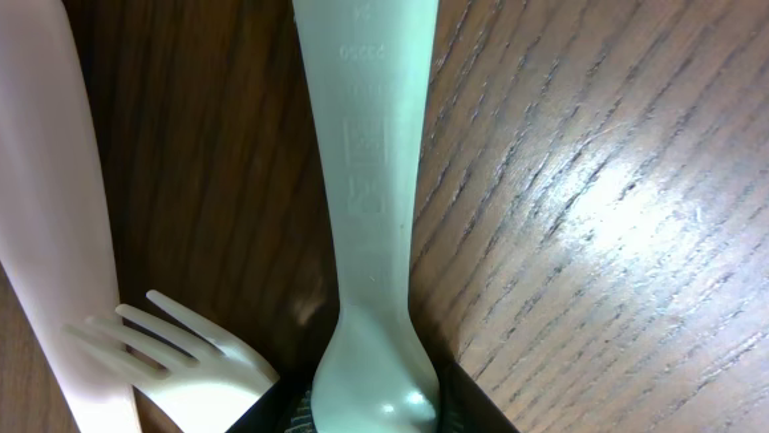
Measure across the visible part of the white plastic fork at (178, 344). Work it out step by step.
True size ≈ 1.9 cm
Opposite edges: (141, 389), (203, 316)
Size in the image = √((203 - 141)² + (389 - 316)²) = 96 px
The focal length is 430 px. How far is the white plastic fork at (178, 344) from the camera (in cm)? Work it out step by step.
Distance = focal length × true size / size in the image = 430 × 1.9 / 96 = 8.5 cm
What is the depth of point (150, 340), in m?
0.081
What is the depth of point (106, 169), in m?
0.070
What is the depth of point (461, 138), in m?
0.066
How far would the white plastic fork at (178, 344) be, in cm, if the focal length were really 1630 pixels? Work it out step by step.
Distance = focal length × true size / size in the image = 1630 × 1.9 / 96 = 32.3 cm
